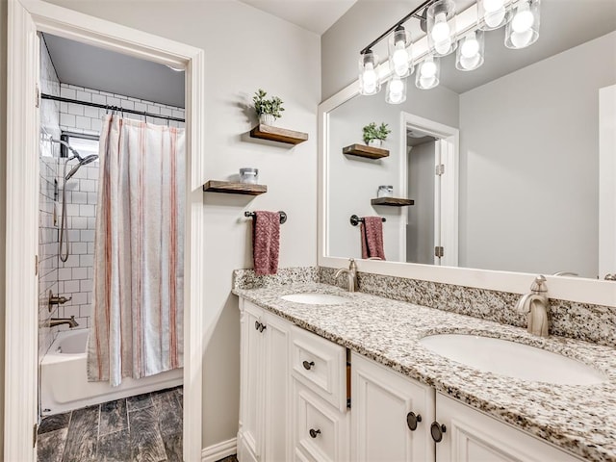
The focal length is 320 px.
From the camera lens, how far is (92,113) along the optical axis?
9.67ft

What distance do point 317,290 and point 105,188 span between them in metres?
1.69

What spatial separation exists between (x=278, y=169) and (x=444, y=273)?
3.62ft

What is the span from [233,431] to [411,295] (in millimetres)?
1220

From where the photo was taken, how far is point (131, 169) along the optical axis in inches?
92.4

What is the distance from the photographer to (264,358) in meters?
1.43

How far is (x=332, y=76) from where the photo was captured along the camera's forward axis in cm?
201

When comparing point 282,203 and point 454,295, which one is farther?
point 282,203

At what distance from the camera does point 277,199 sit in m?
1.93

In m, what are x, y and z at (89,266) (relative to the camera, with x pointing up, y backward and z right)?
(-0.32, -2.91, -1.98)

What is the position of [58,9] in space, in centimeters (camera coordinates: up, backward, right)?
(96, -139, -108)

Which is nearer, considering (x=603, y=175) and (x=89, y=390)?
(x=603, y=175)

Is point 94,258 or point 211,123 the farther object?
point 94,258

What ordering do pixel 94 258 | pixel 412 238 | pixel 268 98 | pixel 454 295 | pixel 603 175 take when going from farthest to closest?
1. pixel 94 258
2. pixel 268 98
3. pixel 412 238
4. pixel 454 295
5. pixel 603 175

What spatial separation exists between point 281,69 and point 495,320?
175 centimetres

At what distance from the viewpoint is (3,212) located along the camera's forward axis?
1.33 m

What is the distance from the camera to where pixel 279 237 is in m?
1.89

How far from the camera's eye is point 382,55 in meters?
1.67

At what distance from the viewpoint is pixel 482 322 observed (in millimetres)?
1108

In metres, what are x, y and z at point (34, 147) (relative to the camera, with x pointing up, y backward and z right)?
(0.36, -1.39, -1.19)

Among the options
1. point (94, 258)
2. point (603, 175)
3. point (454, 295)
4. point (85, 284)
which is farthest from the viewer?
point (85, 284)

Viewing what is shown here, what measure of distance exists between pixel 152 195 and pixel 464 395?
7.85 ft

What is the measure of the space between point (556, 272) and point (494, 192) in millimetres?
341
